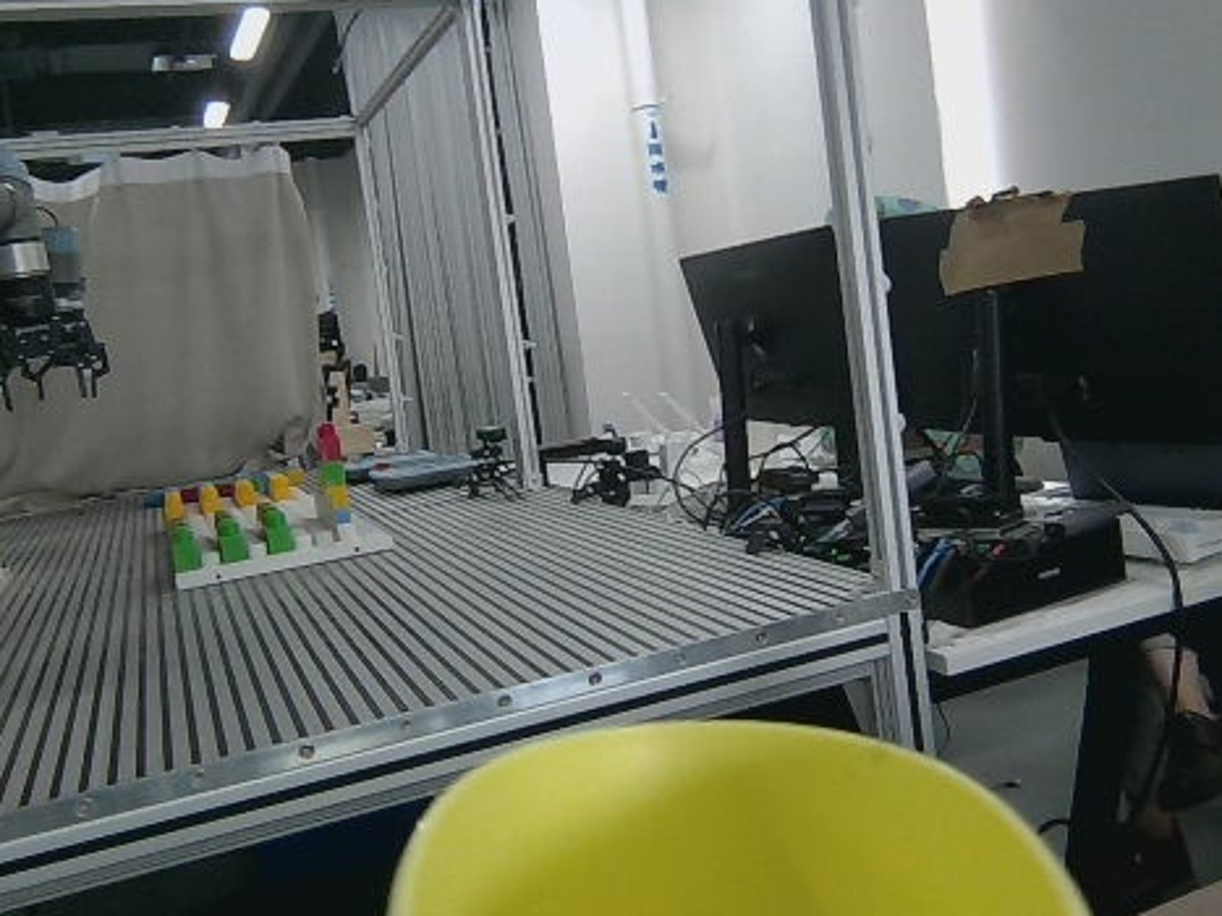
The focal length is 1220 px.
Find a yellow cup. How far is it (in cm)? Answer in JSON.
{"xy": [702, 870], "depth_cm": 15.7}
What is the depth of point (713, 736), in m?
0.159
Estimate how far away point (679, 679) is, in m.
1.061
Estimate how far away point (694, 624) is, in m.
1.175
